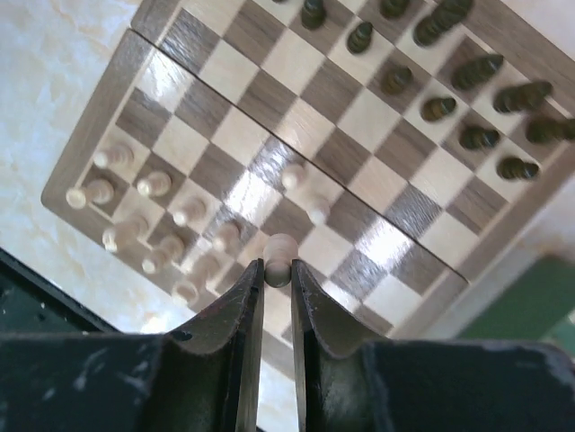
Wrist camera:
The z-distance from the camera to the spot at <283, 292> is 10 in.
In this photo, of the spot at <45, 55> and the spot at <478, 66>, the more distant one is the spot at <45, 55>.
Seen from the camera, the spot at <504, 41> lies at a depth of 8 in.
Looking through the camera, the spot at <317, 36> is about 9 in away.
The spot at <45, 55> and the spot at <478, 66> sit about 12 in from each other.
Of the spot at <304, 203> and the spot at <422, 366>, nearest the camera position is the spot at <422, 366>.
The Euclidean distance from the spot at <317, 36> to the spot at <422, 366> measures 9 in.
